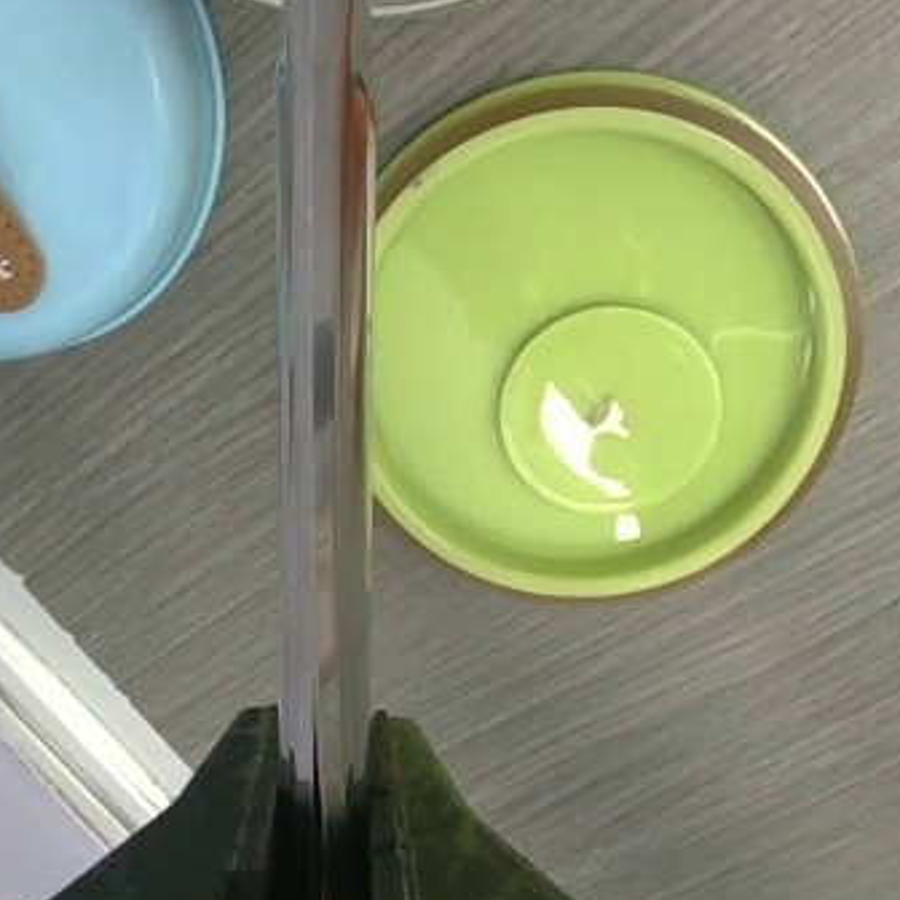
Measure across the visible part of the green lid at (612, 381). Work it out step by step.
True size: about 10.7 cm
Edge pixels: (605, 595), (622, 78)
Size in pixels = sqrt((622 - 605)^2 + (595 - 78)^2) = 517 px
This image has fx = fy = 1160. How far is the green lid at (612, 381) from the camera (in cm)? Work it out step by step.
Depth = focal length * true size / size in pixels = 1160 * 10.7 / 517 = 24.0 cm
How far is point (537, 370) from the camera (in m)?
0.25
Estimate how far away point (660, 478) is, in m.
0.25
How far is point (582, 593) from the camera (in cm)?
26.3
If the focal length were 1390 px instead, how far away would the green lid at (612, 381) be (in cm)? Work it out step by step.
Depth = focal length * true size / size in pixels = 1390 * 10.7 / 517 = 28.8 cm
